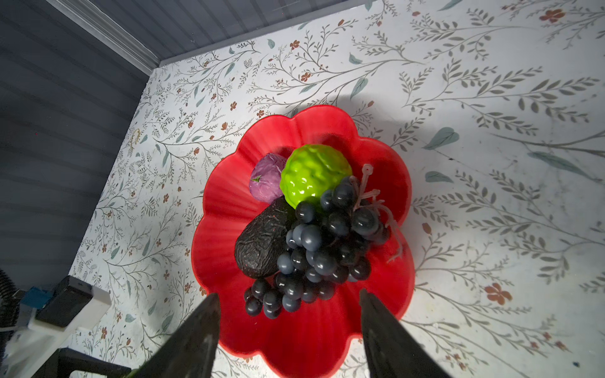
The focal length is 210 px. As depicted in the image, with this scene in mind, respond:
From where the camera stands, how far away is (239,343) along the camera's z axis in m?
0.208

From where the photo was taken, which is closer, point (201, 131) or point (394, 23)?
point (394, 23)

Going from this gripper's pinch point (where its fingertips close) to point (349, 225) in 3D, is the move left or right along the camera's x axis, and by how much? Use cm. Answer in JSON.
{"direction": "right", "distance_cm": 4.5}

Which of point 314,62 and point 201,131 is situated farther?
point 201,131

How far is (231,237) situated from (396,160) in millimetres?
216

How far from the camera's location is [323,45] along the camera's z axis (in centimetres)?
32.9

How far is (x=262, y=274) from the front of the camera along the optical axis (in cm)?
22.1

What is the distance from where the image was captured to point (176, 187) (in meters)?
0.406

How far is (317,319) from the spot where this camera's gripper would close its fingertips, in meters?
0.137

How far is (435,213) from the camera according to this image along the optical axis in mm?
200

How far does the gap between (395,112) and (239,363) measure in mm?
332

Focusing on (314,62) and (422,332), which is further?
(314,62)

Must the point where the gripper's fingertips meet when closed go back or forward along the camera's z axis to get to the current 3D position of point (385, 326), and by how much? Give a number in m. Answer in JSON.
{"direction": "back", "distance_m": 0.023}

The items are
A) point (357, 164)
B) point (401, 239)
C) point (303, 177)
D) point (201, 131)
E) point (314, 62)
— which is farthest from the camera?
point (201, 131)

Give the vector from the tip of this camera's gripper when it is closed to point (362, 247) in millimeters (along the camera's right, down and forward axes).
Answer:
(57, -3, 74)

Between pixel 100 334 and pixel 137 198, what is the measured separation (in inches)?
9.45

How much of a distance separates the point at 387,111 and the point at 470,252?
0.158 metres

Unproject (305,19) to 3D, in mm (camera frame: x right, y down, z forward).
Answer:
(24, -276, 377)

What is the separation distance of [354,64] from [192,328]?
32.1cm

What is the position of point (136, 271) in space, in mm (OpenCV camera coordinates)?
(-287, 150, 392)

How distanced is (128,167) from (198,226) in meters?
0.383

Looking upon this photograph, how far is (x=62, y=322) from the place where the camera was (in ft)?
0.643

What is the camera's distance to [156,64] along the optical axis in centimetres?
65.3

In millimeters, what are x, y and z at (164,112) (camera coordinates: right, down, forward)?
(-306, -162, 511)

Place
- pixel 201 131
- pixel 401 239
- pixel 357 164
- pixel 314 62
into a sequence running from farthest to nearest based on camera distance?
pixel 201 131
pixel 314 62
pixel 357 164
pixel 401 239

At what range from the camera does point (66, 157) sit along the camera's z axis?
52.8cm

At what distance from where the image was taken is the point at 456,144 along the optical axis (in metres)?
0.208
